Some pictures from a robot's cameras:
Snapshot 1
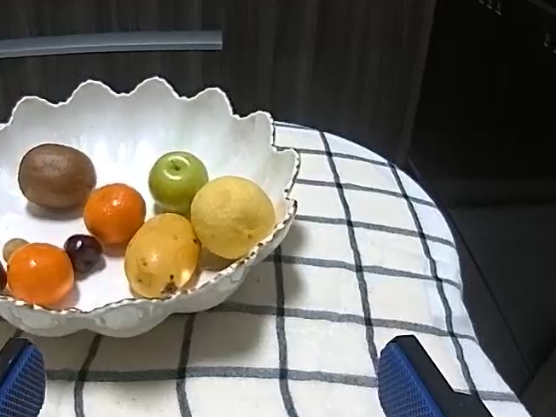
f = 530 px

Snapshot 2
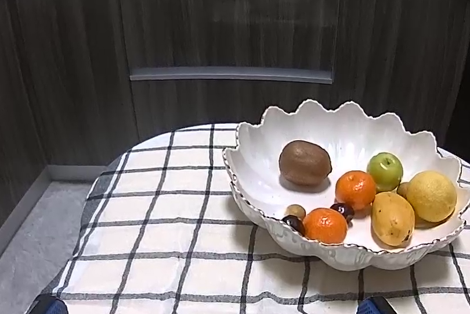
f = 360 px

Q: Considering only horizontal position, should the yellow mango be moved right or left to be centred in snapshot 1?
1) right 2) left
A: 1
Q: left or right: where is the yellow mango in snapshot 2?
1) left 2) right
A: 2
